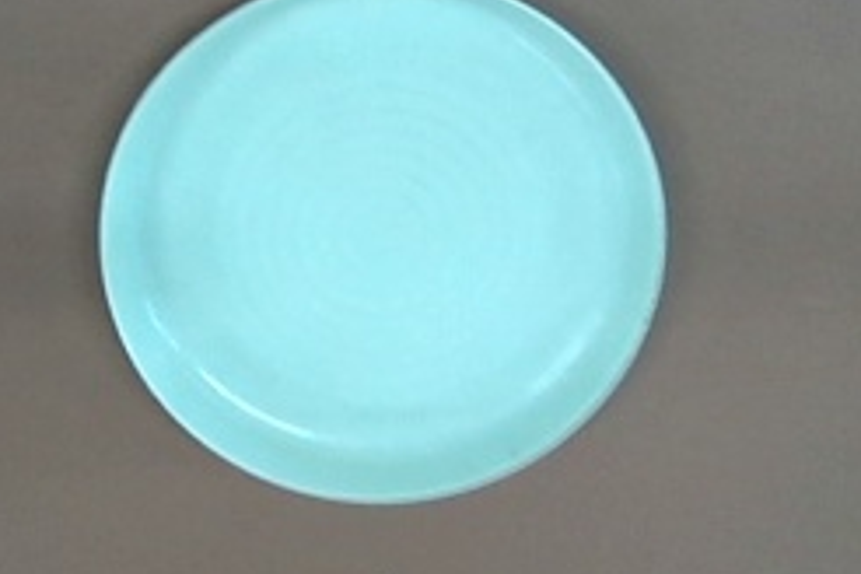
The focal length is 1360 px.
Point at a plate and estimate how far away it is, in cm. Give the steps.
Pixel: (379, 218)
Endpoints: (103, 236), (663, 236)
Apparent size = 663 − 103 = 560 px
Actual size ≈ 18.6 cm
Distance = focal length × actual size ÷ apparent size = 1360 × 18.6 ÷ 560 = 45.2 cm
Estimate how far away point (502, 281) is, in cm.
46.5
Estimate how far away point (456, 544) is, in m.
0.501
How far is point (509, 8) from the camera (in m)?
0.436
